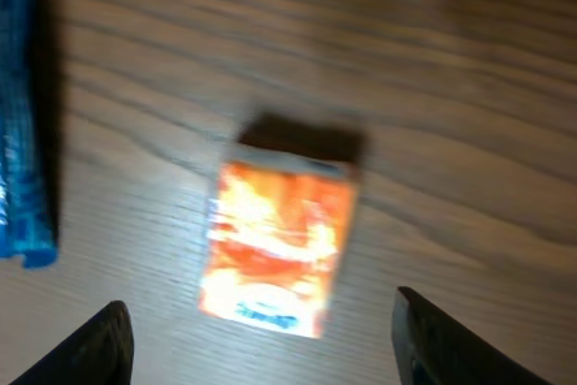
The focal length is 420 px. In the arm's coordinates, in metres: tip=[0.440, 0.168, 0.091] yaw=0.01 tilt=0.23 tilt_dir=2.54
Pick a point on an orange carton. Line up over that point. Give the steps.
Orange carton: pixel (282, 211)
Where the gripper would land: (286, 216)
Gap right in the picture: about -0.002 m
Gap up in the picture: about 0.002 m
Picture right, in the arm's axes = (cos(yaw), sin(yaw)) = (cos(0.01), sin(0.01)) = (1.000, 0.010)
Picture up, in the arm's axes = (-sin(yaw), cos(yaw)) = (-0.010, 1.000)
Move = gap right * picture right + gap up * picture up = -0.002 * (1.000, 0.010) + 0.002 * (-0.010, 1.000) = (-0.002, 0.002) m
Target = tip + move = (0.440, 0.168) + (-0.002, 0.002) = (0.438, 0.170) m
Distance to move = sqrt((-0.002)^2 + 0.002^2) = 0.003 m
Lined up before the move (within 0.02 m)? 0.003 < 0.02, so yes
